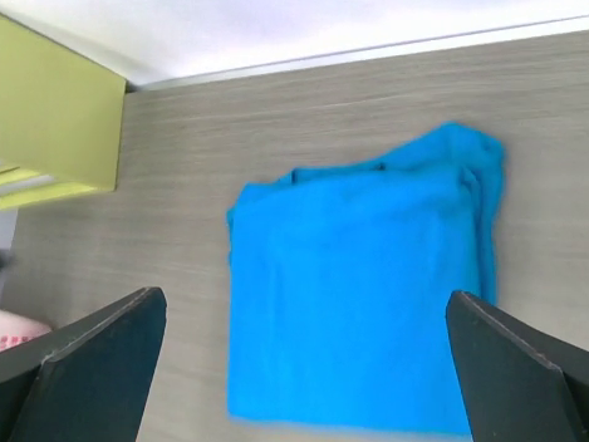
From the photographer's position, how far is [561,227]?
0.331 m

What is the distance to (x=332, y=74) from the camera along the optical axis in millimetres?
465

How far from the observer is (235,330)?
0.435 metres

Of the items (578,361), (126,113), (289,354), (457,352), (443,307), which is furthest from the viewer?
(126,113)

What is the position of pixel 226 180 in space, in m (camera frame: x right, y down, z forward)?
(-0.070, -0.042, 0.516)

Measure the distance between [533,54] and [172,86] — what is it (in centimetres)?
40.7

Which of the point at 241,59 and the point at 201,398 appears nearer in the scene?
the point at 201,398

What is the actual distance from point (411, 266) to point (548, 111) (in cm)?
15.0

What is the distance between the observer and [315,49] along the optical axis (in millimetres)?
479

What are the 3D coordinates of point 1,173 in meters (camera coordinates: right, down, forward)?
(-0.350, -0.056, 0.600)

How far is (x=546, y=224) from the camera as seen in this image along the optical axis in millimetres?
336

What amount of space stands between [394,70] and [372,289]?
192 millimetres

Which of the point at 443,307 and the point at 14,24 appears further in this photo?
the point at 14,24

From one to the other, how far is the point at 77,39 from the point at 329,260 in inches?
15.09

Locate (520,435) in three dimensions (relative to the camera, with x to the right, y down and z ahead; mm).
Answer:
(45, 42, 94)

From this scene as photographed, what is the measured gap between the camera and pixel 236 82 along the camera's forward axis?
535 millimetres

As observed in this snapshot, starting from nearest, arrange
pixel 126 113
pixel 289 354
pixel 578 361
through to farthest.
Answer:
pixel 578 361 → pixel 289 354 → pixel 126 113

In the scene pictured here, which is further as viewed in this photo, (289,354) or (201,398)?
(201,398)

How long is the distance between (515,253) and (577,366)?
28.3cm

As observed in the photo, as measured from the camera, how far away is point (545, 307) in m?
0.327

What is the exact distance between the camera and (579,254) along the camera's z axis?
12.67 inches

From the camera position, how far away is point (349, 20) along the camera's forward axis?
42.5cm

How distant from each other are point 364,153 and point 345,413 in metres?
0.215
